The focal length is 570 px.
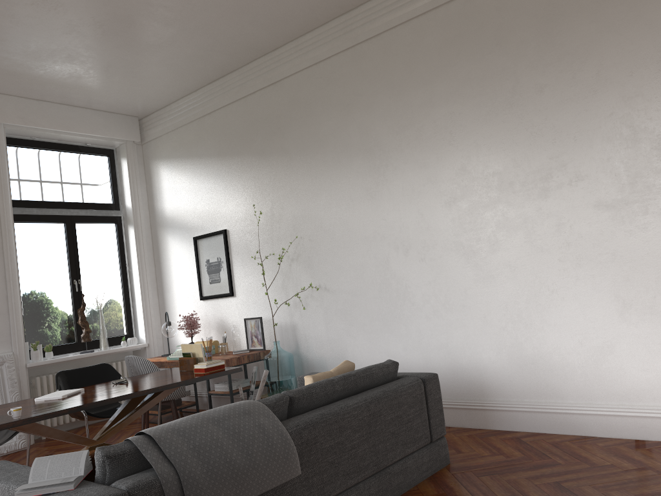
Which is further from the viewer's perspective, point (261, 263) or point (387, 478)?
point (261, 263)

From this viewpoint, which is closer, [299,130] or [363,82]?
[363,82]

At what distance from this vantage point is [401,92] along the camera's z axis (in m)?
5.27

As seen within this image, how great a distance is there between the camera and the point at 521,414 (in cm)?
464

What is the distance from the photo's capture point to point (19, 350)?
645 cm

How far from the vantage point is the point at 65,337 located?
23.5 ft

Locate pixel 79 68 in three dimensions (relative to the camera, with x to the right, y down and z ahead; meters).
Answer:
(-2.69, -2.06, 6.12)

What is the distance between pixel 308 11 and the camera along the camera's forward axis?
5491 millimetres

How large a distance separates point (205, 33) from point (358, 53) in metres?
1.54

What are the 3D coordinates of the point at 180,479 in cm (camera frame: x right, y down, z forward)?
(-63, 92, 242)

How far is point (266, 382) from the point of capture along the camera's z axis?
5986 mm

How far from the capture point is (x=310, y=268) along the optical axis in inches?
239

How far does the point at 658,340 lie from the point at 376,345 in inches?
96.0

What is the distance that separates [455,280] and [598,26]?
223 centimetres

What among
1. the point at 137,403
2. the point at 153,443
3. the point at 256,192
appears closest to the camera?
the point at 153,443

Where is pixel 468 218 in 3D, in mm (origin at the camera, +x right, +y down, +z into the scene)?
(1182, -357, 4885)

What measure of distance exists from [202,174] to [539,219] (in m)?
4.29

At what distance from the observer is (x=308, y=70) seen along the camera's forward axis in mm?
5985

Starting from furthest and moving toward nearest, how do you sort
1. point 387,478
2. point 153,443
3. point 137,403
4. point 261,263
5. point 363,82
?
point 261,263
point 363,82
point 137,403
point 387,478
point 153,443

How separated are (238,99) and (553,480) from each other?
5.15 meters

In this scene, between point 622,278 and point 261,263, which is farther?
point 261,263

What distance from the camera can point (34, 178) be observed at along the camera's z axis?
713 cm

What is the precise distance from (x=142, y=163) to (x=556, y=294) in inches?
231
